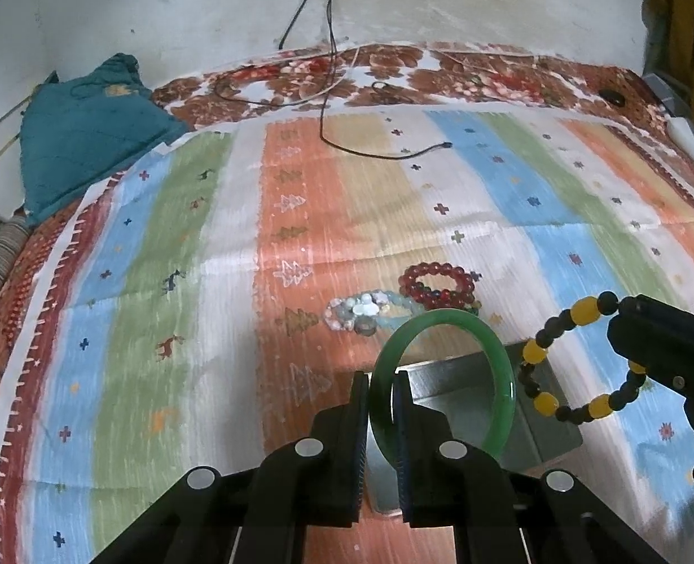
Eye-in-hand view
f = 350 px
Check if the grey metal tray at [549, 429] is closer to camera than the spot at pixel [250, 51]. Reply YES or NO.
YES

Measure how far the spot at pixel [284, 70] and the grey metal tray at [549, 429] are from each other. Roughly is fine.
About 942 millimetres, straight-line.

From the viewpoint of this shot, is the spot at pixel [664, 322] under 200 millimetres away? Reply YES or NO.
YES

Report the depth value at the spot at pixel [188, 326]. Roughly is fine.
The depth is 325 millimetres.

Estimate depth: the spot at pixel [272, 498]. Roughly is fine.
Its depth is about 62 millimetres.

How long would a straight line from the spot at pixel [272, 498] to the spot at pixel [250, 51] be? Roughly is fine.
Best guess: 1060 millimetres.

Who is nearer to the camera, the spot at pixel [241, 116] or the spot at pixel [638, 470]?
That's the spot at pixel [638, 470].

What depth does the camera see the spot at pixel [284, 70] at? Roughly is fine.
Looks like 787 millimetres.

